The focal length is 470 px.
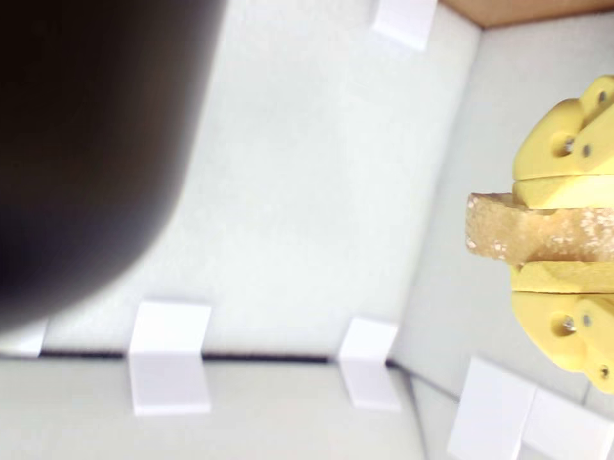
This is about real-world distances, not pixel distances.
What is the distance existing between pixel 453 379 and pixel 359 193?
9.34 inches

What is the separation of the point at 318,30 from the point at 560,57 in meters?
0.251

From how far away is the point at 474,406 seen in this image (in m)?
0.544

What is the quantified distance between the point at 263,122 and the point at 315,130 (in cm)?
6.1

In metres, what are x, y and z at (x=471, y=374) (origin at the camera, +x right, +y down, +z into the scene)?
(0.180, 0.159, 0.551)

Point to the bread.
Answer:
(560, 237)

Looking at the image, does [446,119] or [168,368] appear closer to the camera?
[168,368]

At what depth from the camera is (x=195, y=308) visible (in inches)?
18.35

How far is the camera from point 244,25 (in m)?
0.425

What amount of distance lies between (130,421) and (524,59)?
539mm

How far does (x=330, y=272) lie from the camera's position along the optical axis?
1.818 feet

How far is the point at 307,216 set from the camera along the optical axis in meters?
0.513

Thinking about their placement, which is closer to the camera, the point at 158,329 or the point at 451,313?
the point at 158,329

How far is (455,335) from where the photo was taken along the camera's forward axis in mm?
576

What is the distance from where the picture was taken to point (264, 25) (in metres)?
0.436

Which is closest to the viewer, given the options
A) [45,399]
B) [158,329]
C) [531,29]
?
[45,399]

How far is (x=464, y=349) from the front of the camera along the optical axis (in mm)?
564

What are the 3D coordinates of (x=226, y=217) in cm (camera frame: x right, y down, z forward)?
(-7.8, -1.2, 46.0)
